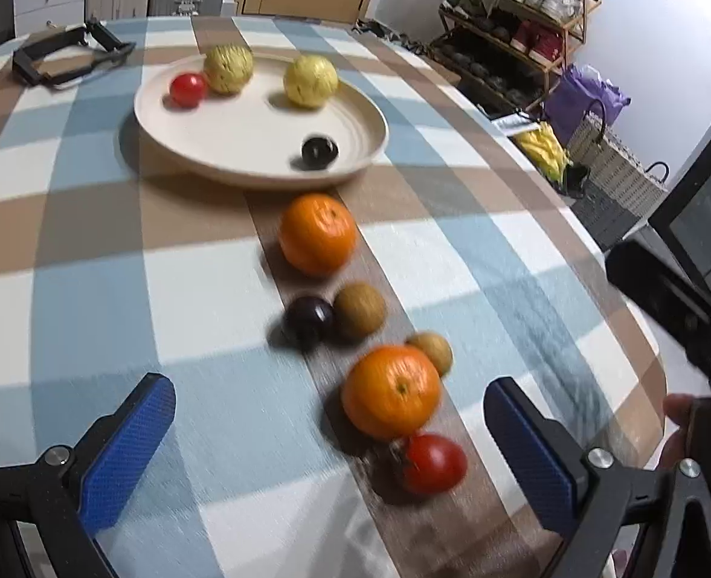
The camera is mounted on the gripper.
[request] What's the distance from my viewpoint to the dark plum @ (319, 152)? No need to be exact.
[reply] 27 cm
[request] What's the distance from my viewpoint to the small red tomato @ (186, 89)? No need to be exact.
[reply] 27 cm
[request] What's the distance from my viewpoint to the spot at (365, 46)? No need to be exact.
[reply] 56 cm
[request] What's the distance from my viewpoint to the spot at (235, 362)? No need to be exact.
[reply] 18 cm
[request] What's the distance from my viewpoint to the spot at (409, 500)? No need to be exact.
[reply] 16 cm
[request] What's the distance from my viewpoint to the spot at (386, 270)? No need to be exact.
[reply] 25 cm
